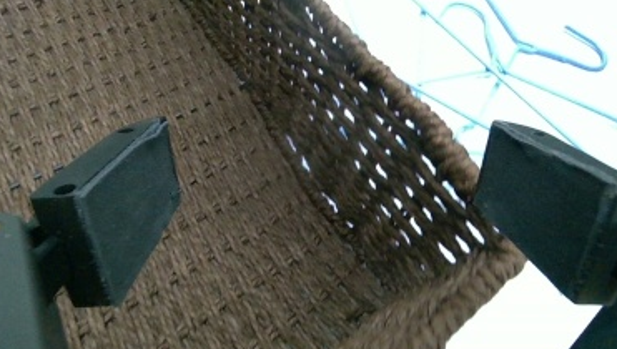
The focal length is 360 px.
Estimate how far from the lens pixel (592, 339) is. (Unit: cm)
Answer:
About 22.6 cm
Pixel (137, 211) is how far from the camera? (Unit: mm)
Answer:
About 78 mm
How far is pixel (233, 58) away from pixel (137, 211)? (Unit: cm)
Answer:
About 21.5 cm
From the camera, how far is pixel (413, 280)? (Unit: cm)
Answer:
About 18.1 cm
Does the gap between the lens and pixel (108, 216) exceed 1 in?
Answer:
Yes
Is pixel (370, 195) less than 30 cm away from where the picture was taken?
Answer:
Yes
